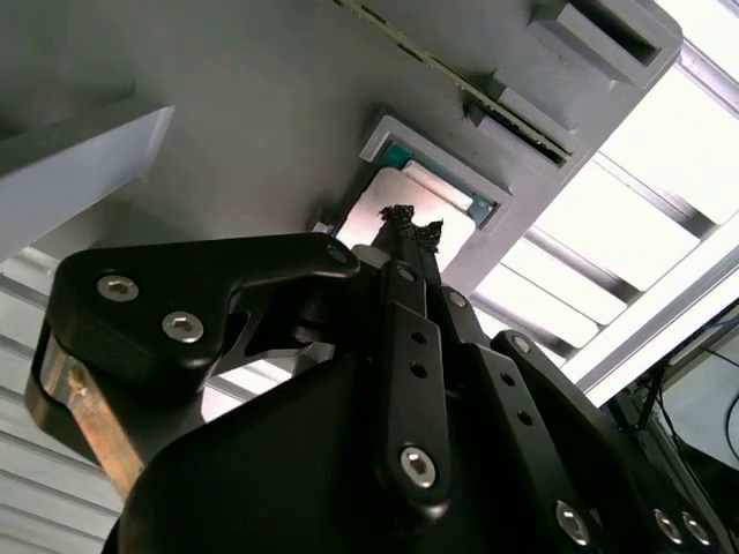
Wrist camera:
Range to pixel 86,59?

Pixel 86,59 sits about 16 centimeters away.

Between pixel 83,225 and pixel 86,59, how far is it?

Around 7 centimeters.

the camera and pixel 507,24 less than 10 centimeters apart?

no

